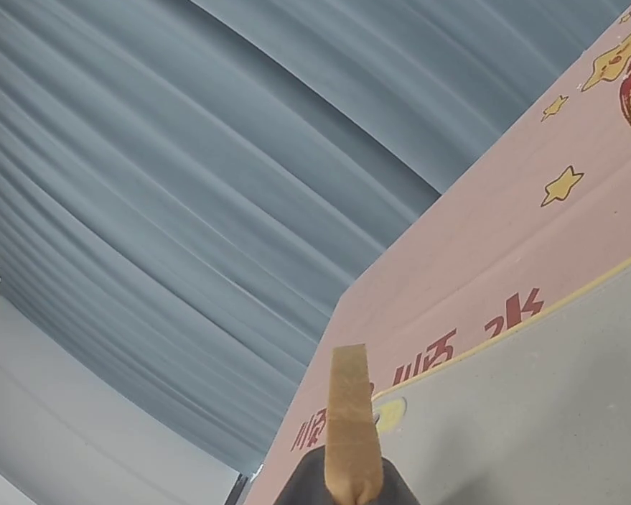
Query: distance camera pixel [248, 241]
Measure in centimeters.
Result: 138.2 centimeters
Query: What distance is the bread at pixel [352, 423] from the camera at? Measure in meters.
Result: 0.088 meters
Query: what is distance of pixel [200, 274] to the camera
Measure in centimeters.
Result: 159.0 centimeters
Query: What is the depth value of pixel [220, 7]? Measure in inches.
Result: 35.4 inches
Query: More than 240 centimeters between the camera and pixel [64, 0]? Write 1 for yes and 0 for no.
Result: 0
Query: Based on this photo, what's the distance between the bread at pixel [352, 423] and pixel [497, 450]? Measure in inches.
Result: 3.7 inches
